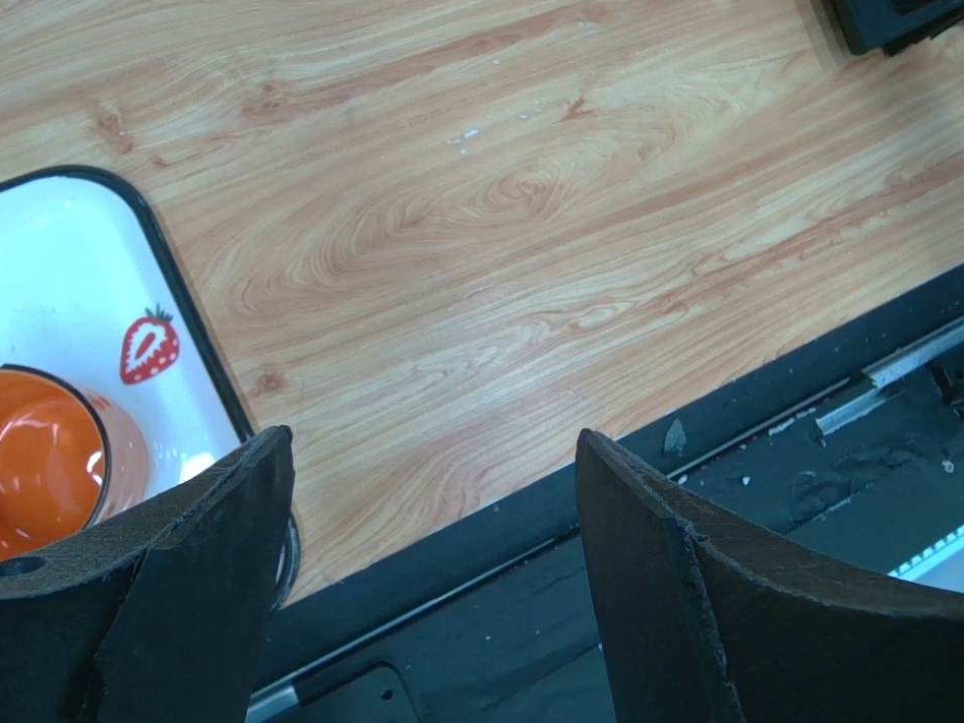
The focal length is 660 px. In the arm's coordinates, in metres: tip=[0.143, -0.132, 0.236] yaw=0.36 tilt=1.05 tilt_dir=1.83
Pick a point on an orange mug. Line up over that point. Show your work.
Orange mug: at (5, 462)
Spot straight below the gripper: (363, 462)
Offset right in the picture ~ -0.180 m
Offset up in the picture ~ -0.003 m
Picture right, in the arm's axes = (cos(yaw), sin(yaw)) = (cos(0.36), sin(0.36)) = (0.936, 0.352)
Picture up, in the arm's axes = (-sin(yaw), cos(yaw)) = (-0.352, 0.936)
Move = offset right * picture right + offset up * picture up = -0.180 * (0.936, 0.352) + (-0.003) * (-0.352, 0.936) = (-0.167, -0.066) m
Target = tip + move = (0.143, -0.132) + (-0.167, -0.066) = (-0.024, -0.198) m
Length of the move = sqrt((-0.167)**2 + (-0.066)**2) = 0.180 m
Already lined up (within 0.02 m)? 0.180 >= 0.02, so no
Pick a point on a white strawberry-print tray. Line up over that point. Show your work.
White strawberry-print tray: at (27, 279)
Spot straight below the gripper: (363, 462)
Offset right in the picture ~ -0.182 m
Offset up in the picture ~ 0.094 m
Picture right, in the arm's axes = (cos(yaw), sin(yaw)) = (cos(0.36), sin(0.36)) = (0.936, 0.352)
Picture up, in the arm's axes = (-sin(yaw), cos(yaw)) = (-0.352, 0.936)
Move = offset right * picture right + offset up * picture up = -0.182 * (0.936, 0.352) + 0.094 * (-0.352, 0.936) = (-0.203, 0.024) m
Target = tip + move = (0.143, -0.132) + (-0.203, 0.024) = (-0.060, -0.108) m
Length of the move = sqrt((-0.203)**2 + 0.024**2) = 0.204 m
Already lined up (within 0.02 m)? 0.204 >= 0.02, so no
